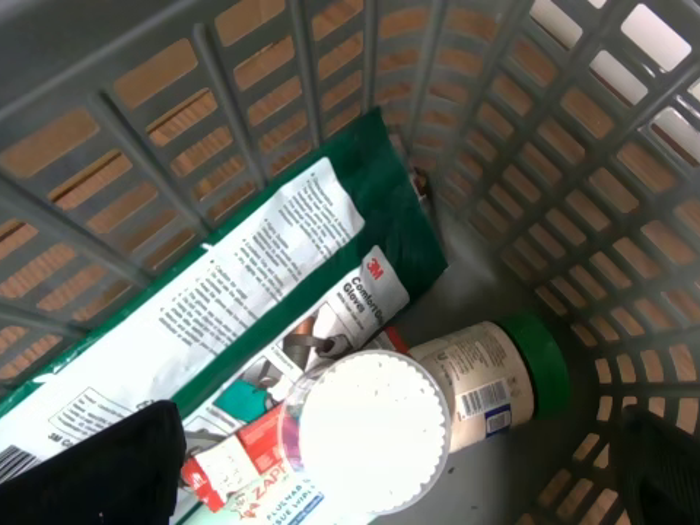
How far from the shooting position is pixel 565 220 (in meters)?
0.261

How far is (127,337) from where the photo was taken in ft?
0.762

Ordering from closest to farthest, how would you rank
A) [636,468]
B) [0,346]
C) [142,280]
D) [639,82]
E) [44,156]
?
[636,468], [44,156], [639,82], [0,346], [142,280]

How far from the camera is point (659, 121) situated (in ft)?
0.589

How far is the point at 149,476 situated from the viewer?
0.090m

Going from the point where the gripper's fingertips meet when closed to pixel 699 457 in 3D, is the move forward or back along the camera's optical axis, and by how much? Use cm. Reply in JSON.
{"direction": "back", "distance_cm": 2.9}

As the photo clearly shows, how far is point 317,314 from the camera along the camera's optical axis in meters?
0.293

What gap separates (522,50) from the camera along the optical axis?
0.208 metres

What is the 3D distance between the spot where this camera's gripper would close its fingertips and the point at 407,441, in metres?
0.150

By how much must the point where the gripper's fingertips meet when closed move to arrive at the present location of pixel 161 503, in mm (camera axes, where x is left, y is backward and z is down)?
(44, 0, 13)

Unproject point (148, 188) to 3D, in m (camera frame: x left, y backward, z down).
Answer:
(0.076, -0.187, -0.028)

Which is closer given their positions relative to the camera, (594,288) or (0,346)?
(0,346)

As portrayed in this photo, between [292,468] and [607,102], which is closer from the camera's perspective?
[607,102]

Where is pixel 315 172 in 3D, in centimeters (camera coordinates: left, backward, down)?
(1.8, -26.3, -4.9)

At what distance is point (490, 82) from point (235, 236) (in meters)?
0.151

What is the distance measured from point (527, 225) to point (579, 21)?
135 mm

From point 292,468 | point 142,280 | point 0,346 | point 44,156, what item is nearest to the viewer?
point 44,156

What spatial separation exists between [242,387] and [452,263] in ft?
0.567

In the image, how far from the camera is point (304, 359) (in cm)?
30.3

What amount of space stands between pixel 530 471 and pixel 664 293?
150 mm

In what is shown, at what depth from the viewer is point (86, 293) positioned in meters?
0.209

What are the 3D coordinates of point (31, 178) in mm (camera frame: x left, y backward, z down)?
(94, -147, -25)

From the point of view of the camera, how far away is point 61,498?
0.069 metres

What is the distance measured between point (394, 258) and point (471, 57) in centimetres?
13.4

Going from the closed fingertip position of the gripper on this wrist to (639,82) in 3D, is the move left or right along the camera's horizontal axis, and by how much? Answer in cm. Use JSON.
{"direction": "right", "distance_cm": 10.6}

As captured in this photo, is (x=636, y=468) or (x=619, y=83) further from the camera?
(x=619, y=83)

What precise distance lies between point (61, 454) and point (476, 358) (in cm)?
23.1
